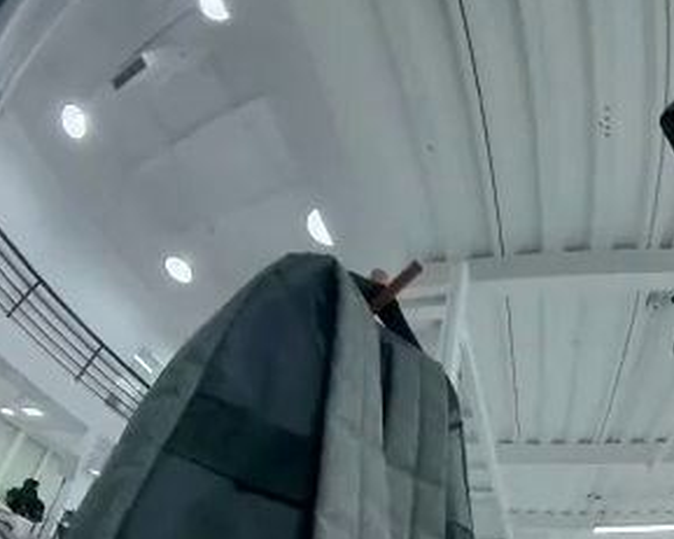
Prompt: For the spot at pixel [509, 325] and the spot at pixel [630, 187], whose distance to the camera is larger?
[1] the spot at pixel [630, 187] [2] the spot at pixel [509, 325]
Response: [2] the spot at pixel [509, 325]

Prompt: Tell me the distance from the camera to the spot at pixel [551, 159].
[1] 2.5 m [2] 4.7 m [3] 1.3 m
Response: [3] 1.3 m

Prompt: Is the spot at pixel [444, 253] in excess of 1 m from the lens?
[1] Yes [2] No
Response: [1] Yes

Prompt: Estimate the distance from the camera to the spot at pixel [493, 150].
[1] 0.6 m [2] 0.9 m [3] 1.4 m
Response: [3] 1.4 m

